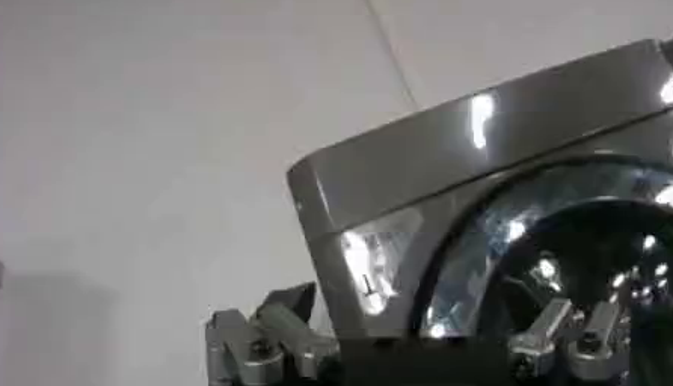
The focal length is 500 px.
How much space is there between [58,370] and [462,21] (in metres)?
1.656

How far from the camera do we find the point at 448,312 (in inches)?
25.23

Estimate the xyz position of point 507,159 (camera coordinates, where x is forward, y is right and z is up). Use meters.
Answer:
(0.715, 0.255, 0.051)

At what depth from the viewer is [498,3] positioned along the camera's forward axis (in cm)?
176.9

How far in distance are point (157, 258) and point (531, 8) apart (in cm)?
152.8

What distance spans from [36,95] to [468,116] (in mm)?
1663

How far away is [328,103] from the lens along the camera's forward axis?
1679mm

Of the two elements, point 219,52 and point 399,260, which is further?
point 219,52

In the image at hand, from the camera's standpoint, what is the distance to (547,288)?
26.45 inches

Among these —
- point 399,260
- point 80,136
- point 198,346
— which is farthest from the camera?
point 80,136

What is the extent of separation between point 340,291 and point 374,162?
19.5 cm

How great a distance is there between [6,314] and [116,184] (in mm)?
456

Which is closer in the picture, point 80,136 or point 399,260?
point 399,260

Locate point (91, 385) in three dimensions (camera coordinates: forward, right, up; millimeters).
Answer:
(1397, -639, -505)

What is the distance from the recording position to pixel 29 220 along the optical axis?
162.8 cm

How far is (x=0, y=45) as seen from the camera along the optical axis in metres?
1.956

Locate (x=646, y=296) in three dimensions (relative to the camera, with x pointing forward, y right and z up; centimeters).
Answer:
(65.5, 43.4, -14.5)

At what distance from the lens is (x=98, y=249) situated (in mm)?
1557

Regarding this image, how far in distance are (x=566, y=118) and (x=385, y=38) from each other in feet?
3.747

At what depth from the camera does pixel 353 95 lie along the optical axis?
167.8cm

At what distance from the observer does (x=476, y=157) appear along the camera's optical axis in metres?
0.721

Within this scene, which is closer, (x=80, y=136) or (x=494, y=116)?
(x=494, y=116)

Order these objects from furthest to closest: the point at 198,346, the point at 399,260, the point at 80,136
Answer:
the point at 80,136 > the point at 198,346 > the point at 399,260
